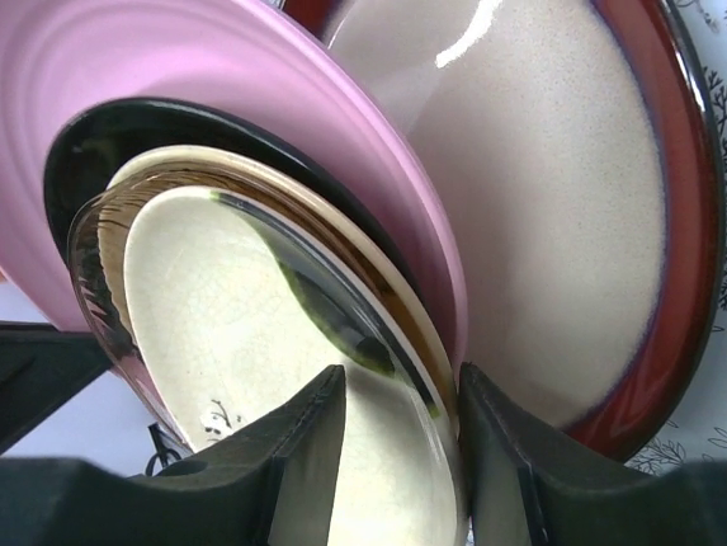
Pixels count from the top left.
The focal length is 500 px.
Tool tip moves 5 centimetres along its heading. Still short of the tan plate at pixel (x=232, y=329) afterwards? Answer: nope
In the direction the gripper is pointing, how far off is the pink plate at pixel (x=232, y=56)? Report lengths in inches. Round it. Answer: 2 inches along the approach axis.
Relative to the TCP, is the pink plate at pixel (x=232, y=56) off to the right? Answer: nope
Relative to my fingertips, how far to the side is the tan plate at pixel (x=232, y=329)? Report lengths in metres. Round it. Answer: 0.06 metres to the left, more or less.
